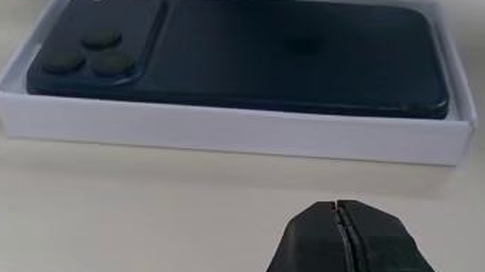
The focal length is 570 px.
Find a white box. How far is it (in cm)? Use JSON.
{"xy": [232, 128], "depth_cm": 18.2}
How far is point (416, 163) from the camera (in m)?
0.193
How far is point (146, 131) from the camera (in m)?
0.185
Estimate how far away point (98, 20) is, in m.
0.205
